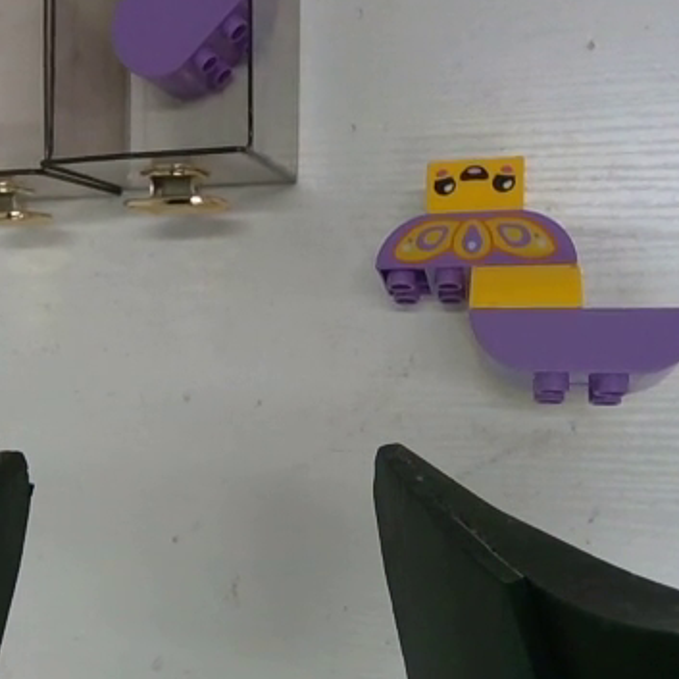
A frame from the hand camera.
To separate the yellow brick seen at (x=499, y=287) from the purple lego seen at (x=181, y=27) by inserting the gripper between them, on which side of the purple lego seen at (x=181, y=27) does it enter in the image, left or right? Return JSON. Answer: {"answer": "right"}
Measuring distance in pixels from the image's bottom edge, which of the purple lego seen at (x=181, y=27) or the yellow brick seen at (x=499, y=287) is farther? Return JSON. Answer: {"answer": "the purple lego"}
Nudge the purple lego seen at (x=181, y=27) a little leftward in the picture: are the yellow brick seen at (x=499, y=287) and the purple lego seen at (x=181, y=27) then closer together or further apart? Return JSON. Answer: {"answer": "further apart"}
